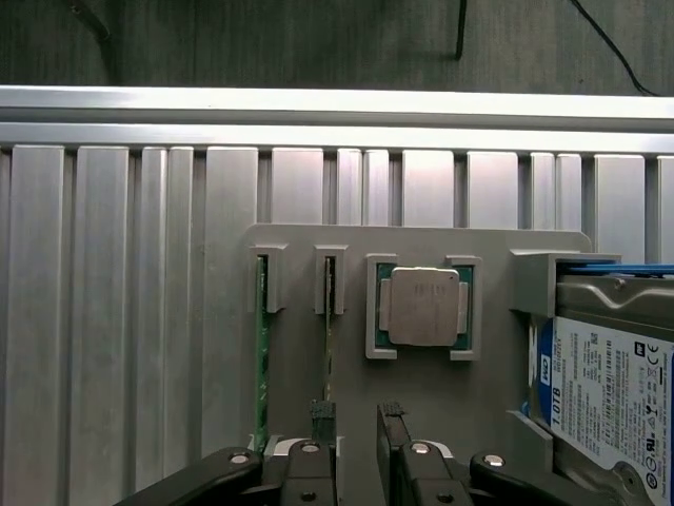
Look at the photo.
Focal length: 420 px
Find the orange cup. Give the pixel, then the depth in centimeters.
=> I'd need a view that shows the orange cup, and this one doesn't.
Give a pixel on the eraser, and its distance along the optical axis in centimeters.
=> I don't see the eraser anywhere in the frame.
Give the pixel coordinates of the table.
=> (106, 317)
Do you have the ram in sight?
=> yes
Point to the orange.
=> The camera can't see the orange from here.
Would you mind estimating how wide the silver chip is?
=> about 3.8 centimetres
